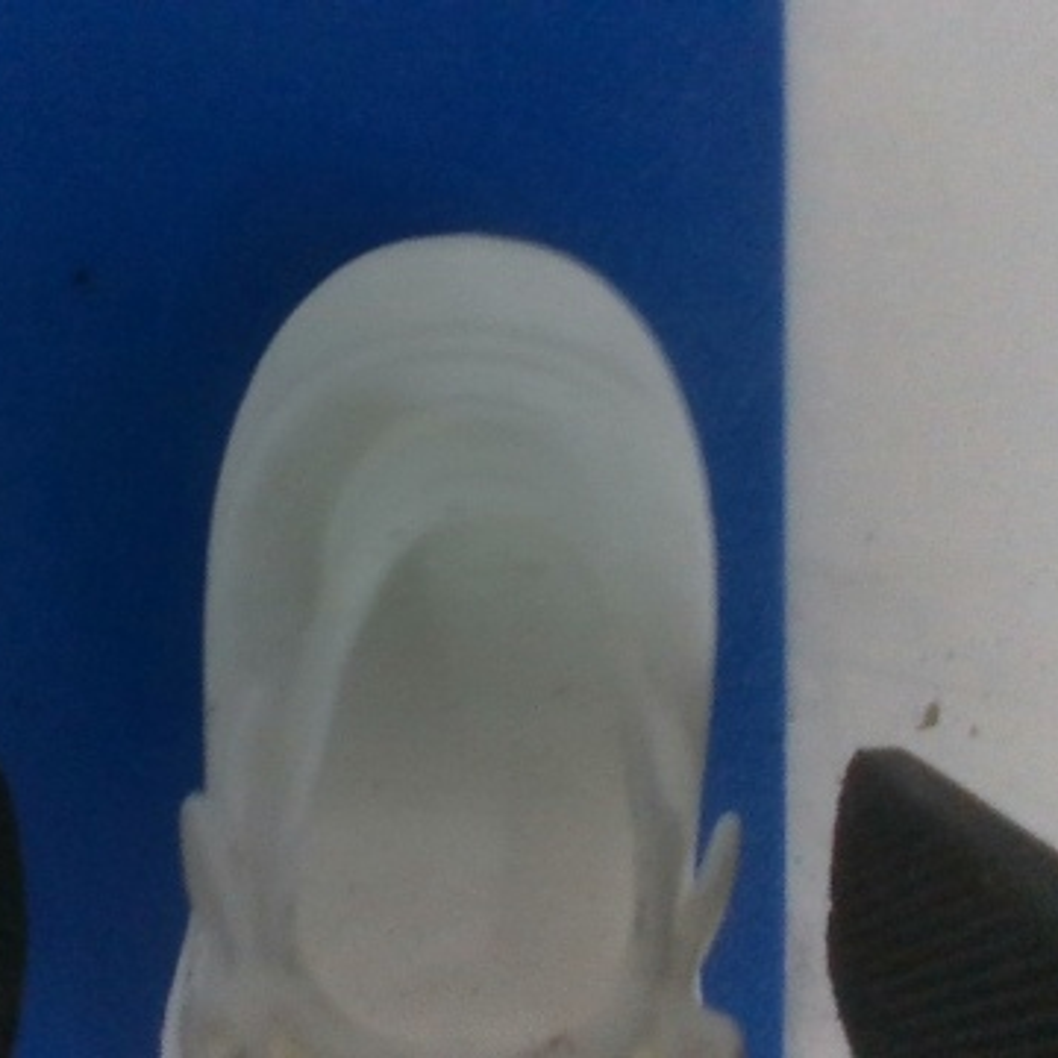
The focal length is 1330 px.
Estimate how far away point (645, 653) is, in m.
0.129
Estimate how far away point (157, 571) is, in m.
0.129
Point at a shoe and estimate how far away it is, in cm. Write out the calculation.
Pixel: (451, 677)
Opposite edges: (204, 646), (712, 646)
Apparent span = 712 − 204 = 508 px
True span ≈ 5.0 cm
Distance = focal length × true span / apparent span = 1330 × 5.0 / 508 = 13.1 cm
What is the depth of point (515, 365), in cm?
12.2
